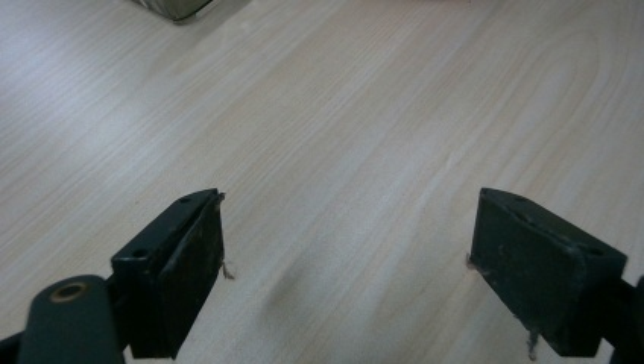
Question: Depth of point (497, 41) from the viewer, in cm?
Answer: Somewhere near 16.6 centimeters.

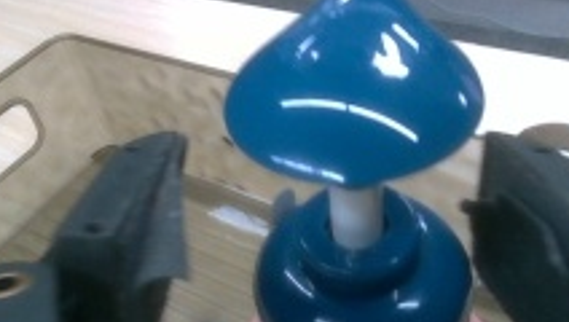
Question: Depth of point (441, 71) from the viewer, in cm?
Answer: Somewhere near 7.3 centimeters.

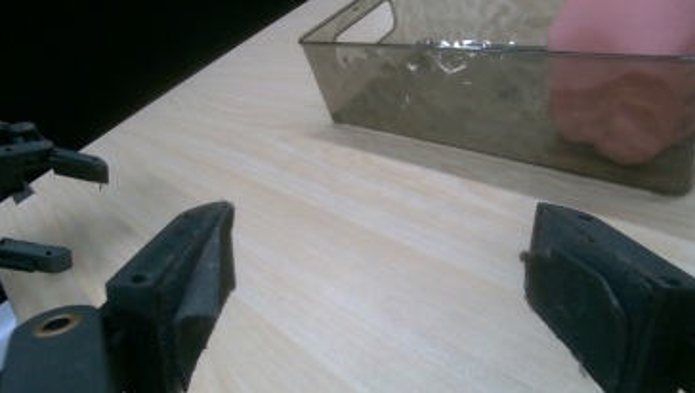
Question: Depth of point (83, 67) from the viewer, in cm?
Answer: Somewhere near 88.3 centimeters.

